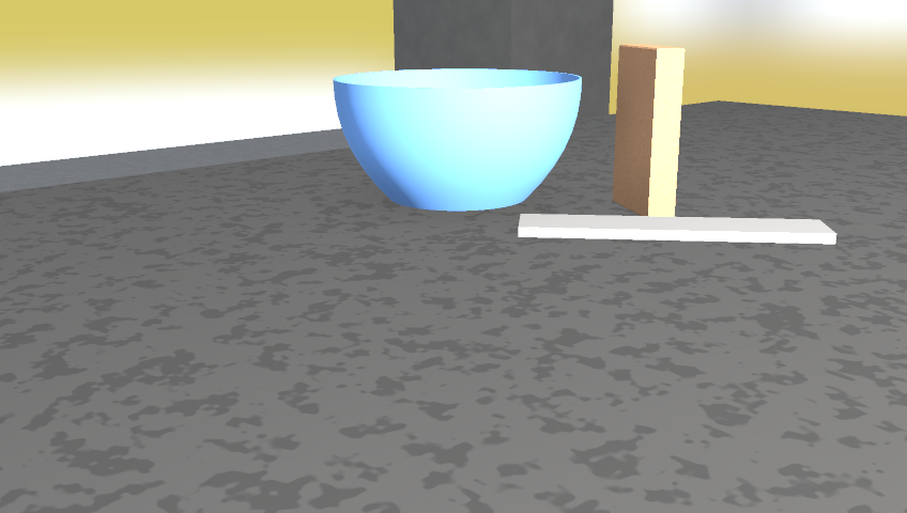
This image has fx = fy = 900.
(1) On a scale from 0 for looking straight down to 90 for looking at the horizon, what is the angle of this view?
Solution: 74 deg
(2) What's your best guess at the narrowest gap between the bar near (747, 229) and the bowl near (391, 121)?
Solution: 26 millimetres
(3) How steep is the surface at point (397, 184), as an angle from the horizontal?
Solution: 54 deg
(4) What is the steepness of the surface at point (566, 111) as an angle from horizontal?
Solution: 81 deg
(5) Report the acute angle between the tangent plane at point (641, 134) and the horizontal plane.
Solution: 90 deg
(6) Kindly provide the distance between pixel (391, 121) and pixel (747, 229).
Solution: 191 millimetres
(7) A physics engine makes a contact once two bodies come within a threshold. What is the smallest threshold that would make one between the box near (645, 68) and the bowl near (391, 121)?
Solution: 20 millimetres
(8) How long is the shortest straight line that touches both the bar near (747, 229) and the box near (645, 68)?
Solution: 13 millimetres
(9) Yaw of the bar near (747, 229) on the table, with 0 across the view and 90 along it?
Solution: 6 deg
